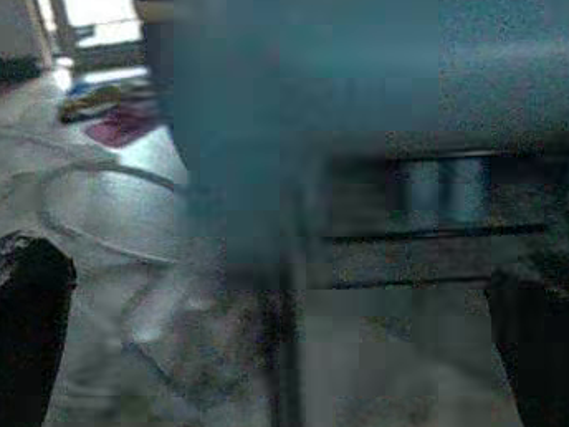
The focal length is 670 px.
Where along the depth axis is the spot at pixel (194, 353), counting from the camera? Tell me briefly.
43.1 inches.
Kindly provide the distance between the spot at pixel (47, 285) and the spot at pixel (293, 379). Tell me briefly.
Around 25.0 inches, point to point.
Is the spot at pixel (47, 285) or the spot at pixel (293, 379) the nearer one? Answer in a sentence.
It looks like the spot at pixel (47, 285) is nearer.
In this picture, how far from the camera is the spot at pixel (189, 285)? Tell me briefly.
Around 38.2 inches.
Depth reading at the spot at pixel (187, 409)? Tell me briefly.
About 36.8 inches.
